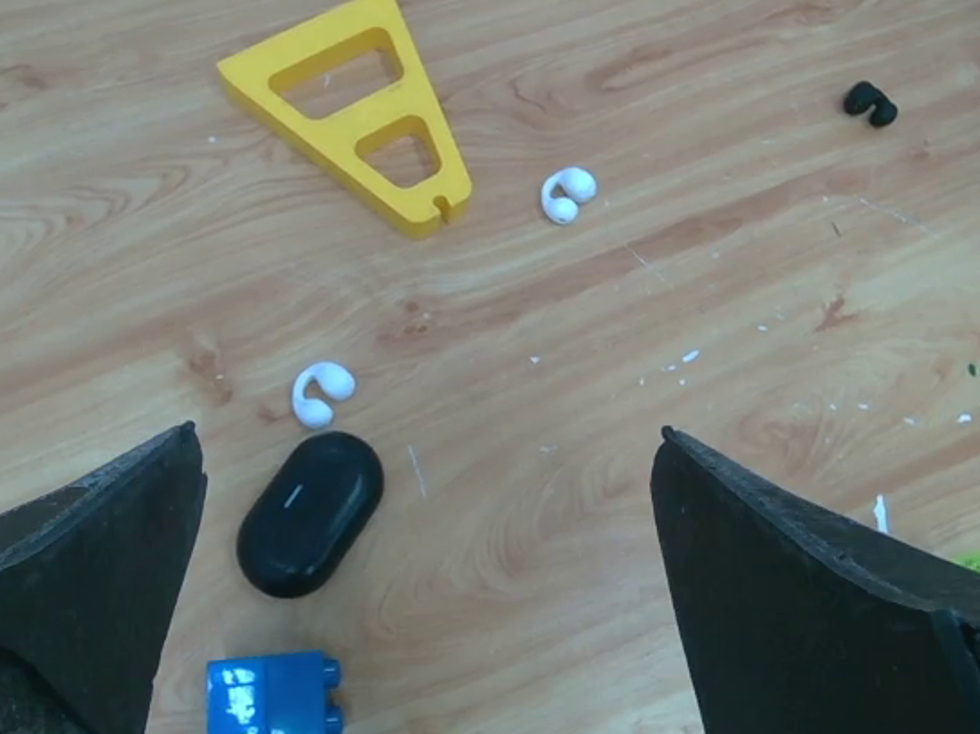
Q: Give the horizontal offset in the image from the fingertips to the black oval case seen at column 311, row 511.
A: 4.4 centimeters to the left.
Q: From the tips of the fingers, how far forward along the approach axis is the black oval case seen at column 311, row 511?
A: About 5.5 centimeters.
